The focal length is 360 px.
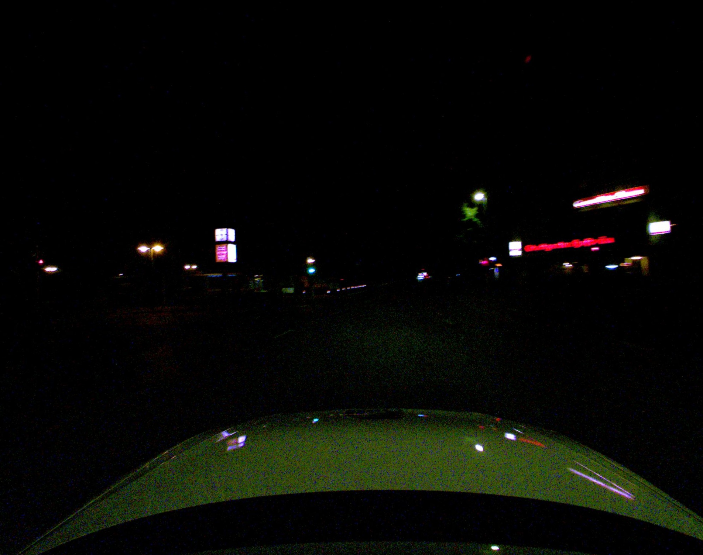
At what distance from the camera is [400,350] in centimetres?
753

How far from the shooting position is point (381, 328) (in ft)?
35.9

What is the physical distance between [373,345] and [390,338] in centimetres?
103

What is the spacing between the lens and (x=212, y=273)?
47.5m

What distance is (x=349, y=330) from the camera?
1072 centimetres

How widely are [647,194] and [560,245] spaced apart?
684 centimetres

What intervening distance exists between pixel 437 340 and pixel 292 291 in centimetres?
3494

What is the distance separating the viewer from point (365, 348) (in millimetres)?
7864

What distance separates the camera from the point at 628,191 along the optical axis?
24.3 m

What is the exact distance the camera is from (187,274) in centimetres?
4668

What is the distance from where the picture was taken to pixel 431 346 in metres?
7.91

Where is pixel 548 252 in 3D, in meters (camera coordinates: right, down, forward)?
(16.80, -2.09, 29.64)

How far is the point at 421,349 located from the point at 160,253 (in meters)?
22.0

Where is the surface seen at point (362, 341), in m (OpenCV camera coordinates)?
(0.27, 1.55, 8.84)

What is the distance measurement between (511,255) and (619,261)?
1203 centimetres

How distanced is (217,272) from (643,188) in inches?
1759

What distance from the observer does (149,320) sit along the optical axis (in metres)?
16.5

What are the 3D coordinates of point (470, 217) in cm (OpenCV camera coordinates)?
(1035, -514, 3042)
